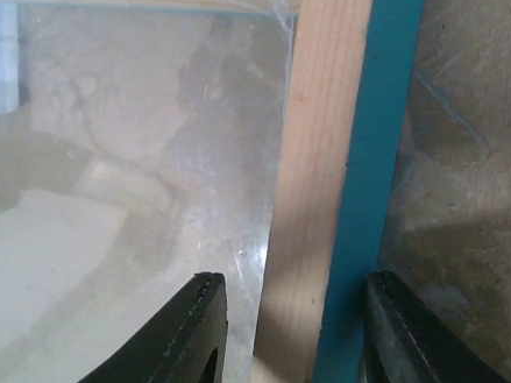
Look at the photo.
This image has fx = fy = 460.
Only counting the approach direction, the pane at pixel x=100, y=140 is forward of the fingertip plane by 7 centimetres.
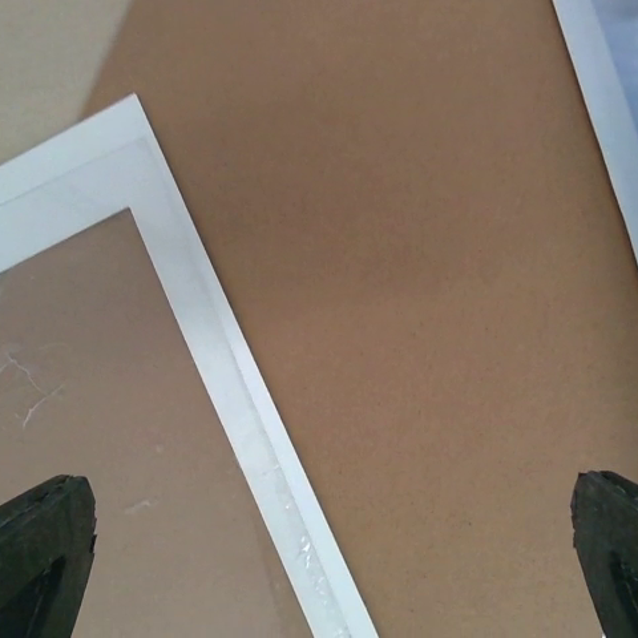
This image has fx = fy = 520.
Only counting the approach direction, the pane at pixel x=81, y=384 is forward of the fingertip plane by 13 centimetres.
